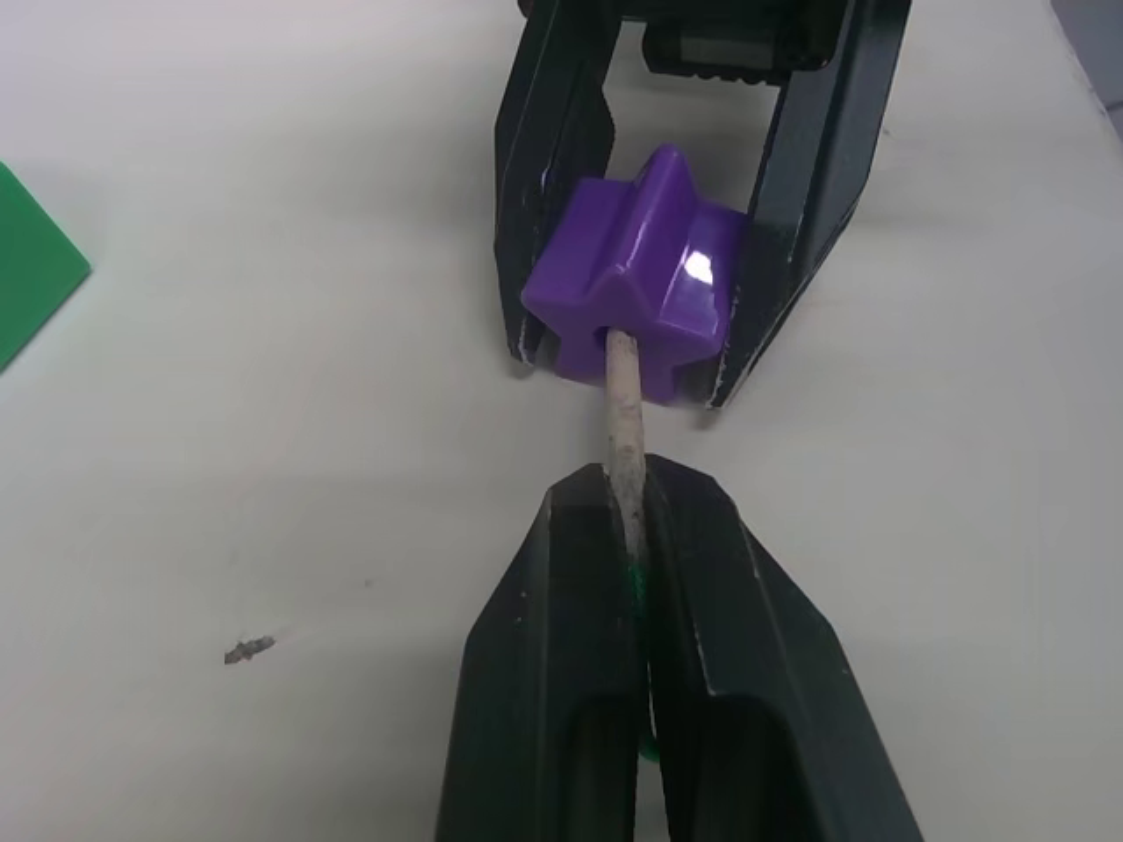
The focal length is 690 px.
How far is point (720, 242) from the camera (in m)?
0.117
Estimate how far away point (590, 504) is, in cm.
7.9
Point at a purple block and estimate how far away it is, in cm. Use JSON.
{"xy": [643, 274], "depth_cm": 10.9}
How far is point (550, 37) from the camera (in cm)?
12.5
